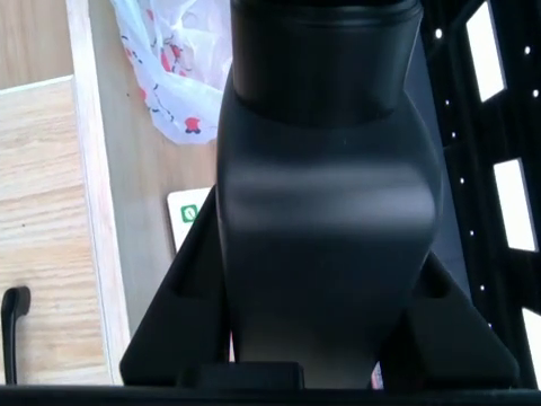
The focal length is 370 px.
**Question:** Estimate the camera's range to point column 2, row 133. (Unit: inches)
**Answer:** 11.6 inches

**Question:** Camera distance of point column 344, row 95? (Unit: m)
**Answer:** 0.059 meters

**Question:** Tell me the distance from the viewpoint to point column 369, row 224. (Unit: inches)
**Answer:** 2.4 inches

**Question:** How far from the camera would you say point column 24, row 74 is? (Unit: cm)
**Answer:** 31.5 centimeters

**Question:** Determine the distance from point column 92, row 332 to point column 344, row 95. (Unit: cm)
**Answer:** 28.1 centimeters

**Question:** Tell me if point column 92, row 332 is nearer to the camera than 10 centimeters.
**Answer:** no

